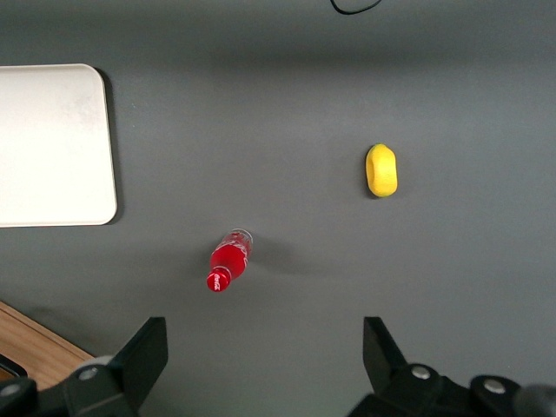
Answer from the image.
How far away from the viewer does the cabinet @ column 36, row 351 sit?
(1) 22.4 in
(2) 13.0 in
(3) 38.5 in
(1) 22.4 in
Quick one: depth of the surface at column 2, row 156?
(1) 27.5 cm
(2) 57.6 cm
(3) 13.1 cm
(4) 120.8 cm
(2) 57.6 cm
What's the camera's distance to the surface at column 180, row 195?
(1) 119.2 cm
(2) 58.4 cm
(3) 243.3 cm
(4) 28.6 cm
(2) 58.4 cm
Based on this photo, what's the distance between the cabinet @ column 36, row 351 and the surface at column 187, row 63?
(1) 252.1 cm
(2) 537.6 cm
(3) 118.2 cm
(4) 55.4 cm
(4) 55.4 cm
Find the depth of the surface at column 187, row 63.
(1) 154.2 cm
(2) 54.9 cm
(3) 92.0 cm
(2) 54.9 cm
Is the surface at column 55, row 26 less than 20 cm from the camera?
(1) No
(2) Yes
(1) No
